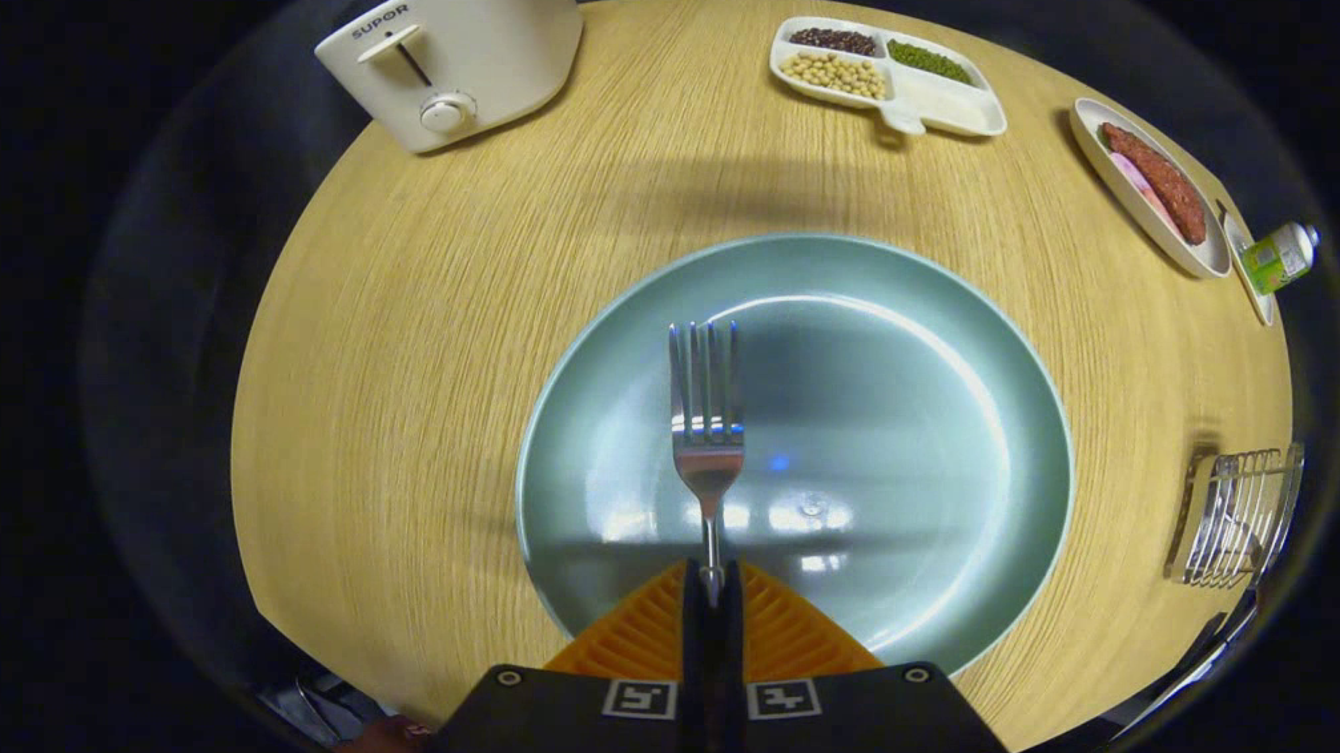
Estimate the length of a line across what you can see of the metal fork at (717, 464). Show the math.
Physical size ~ 2.3 cm
Opposite edges: (676, 466), (741, 464)
Size in the image = sqrt((741 - 676)**2 + (466 - 464)**2) = 65 px
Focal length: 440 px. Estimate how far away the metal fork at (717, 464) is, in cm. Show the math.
Distance = focal length * physical size / size in the image = 440 * 2.3 / 65 = 15.6 cm
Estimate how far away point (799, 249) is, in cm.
15.9
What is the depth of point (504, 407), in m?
0.189
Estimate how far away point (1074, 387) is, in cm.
17.2
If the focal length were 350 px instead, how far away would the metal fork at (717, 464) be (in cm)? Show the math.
Distance = focal length * physical size / size in the image = 350 * 2.3 / 65 = 12.4 cm
